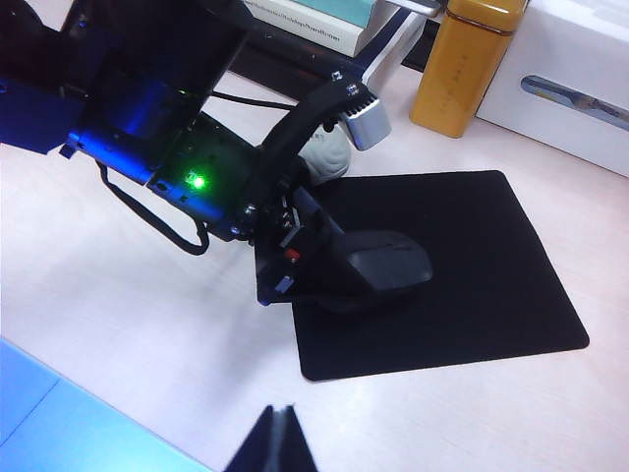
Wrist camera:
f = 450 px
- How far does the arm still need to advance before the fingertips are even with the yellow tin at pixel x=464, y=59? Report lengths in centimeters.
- ~36.1 centimeters.
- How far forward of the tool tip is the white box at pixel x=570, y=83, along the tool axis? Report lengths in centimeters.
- ~36.9 centimeters.
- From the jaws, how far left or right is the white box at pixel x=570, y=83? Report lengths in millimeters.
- Right 232 millimeters.
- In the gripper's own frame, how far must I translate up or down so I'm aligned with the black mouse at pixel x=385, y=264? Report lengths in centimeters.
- Down 9.8 centimeters.
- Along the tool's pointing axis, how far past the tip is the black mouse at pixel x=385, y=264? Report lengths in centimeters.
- ~19.3 centimeters.
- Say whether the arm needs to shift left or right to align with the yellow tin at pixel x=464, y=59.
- Right.
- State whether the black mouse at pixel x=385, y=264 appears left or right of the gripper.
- Right.
